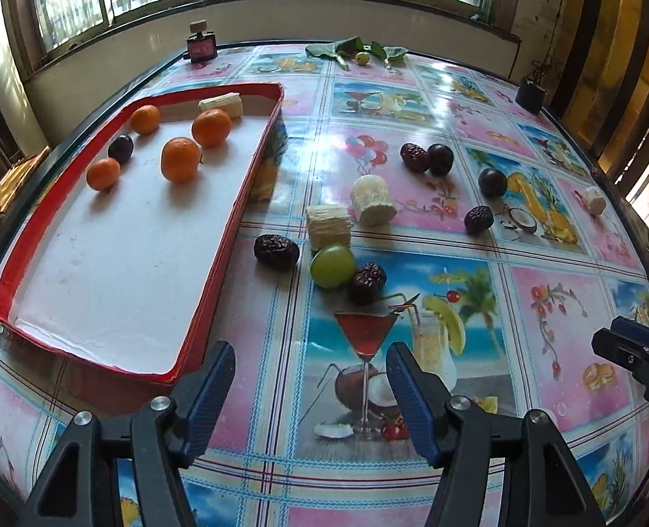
Compare the wrinkled dark date at pixel column 276, row 252 with the dark plum at pixel column 121, row 149: which one is closer to the camera? wrinkled dark date
Which one's nearer, the pale round chunk at pixel column 373, row 200 or pixel column 198, row 51? pale round chunk at pixel column 373, row 200
At what distance from the camera does the tabletop at pixel column 548, row 291 appear? [centimeters] 17.3
The pale cut chunk at pixel column 223, row 104 vs the red-rimmed tray at pixel column 239, row 198: is the first one farther from the camera? yes
So how far is the pale cut chunk at pixel column 223, row 104 from the green grape at pixel column 333, row 266? [centimeters] 20.8
